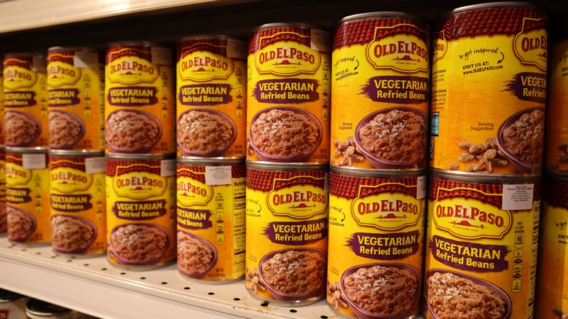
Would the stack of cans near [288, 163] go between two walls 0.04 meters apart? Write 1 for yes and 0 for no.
0
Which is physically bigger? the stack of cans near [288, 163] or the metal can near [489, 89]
the stack of cans
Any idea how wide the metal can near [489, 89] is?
~0.074 meters
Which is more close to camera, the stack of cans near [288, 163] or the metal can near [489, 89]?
the metal can
